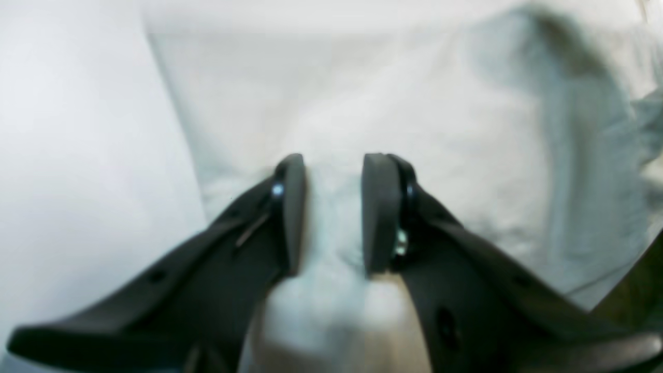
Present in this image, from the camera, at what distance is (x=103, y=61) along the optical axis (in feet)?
0.34

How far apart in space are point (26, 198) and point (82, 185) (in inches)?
0.61

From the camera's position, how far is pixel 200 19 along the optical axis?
0.395 ft

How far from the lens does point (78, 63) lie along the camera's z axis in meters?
0.10

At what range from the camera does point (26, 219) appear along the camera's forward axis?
0.299 feet

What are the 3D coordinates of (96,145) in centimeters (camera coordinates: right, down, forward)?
(-8.8, -1.6, 10.1)

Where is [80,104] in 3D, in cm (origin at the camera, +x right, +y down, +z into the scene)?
(-9.3, -3.1, 10.0)

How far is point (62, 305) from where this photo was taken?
93 mm

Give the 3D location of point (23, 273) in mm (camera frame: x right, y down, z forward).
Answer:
(-102, 27, 89)

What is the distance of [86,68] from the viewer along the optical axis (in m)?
0.10

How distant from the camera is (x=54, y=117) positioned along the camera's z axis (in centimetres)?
9.7

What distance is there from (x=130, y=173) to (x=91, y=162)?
0.040 feet

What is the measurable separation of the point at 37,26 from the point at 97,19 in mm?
19

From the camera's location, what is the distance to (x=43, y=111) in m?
0.10

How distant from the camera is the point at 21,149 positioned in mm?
93
